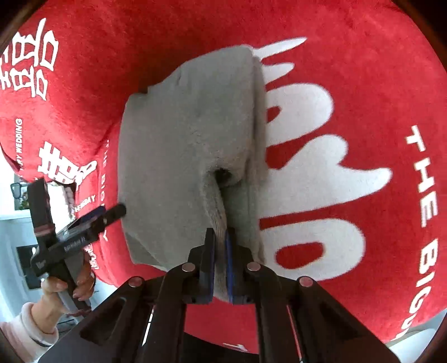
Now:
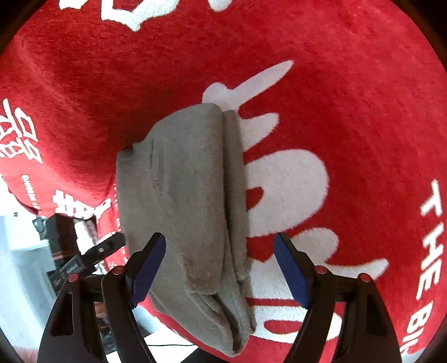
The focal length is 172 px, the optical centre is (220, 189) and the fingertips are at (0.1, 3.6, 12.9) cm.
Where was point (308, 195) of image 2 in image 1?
[318, 112]
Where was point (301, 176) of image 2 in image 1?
[312, 100]
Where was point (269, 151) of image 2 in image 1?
[286, 84]
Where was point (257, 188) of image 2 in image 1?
[275, 107]
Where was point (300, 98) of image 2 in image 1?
[312, 58]
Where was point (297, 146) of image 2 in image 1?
[309, 82]
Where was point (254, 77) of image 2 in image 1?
[275, 42]
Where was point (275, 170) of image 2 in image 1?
[291, 96]
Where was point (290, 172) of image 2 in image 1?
[303, 98]
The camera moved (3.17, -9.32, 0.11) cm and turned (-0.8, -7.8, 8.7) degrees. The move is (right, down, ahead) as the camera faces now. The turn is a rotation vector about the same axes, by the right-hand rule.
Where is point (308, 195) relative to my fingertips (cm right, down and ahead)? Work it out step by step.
In image 1: (318, 112)
Lens distortion: too large to triangulate
Estimated depth ≈ 11.6 cm
Right of the camera ≈ 6.5 cm
Down from the camera ≈ 0.5 cm
Offset = (right, down, depth) - fingertips = (6.5, 0.5, 11.6) - (0.1, 3.6, 12.9) = (6.4, -3.1, -1.3) cm
Between the fingers? no
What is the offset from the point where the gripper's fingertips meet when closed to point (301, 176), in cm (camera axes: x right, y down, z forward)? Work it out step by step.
In image 1: (312, 100)
Lens distortion: too large to triangulate
Estimated depth ≈ 11.9 cm
Right of the camera ≈ 6.1 cm
Down from the camera ≈ -1.0 cm
Offset = (right, down, depth) - fingertips = (6.1, -1.0, 11.9) - (0.1, 3.6, 12.9) = (6.0, -4.6, -1.0) cm
Between the fingers? no
